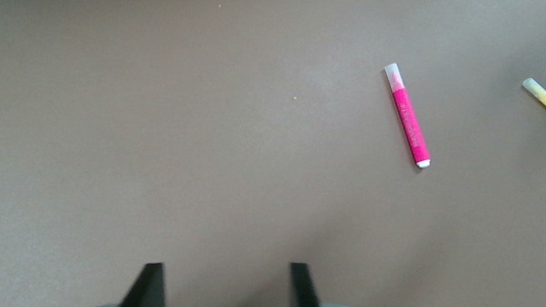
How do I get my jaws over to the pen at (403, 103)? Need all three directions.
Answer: Right by 18.9cm, up by 7.1cm and forward by 30.7cm
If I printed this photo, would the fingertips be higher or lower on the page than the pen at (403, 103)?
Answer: Lower
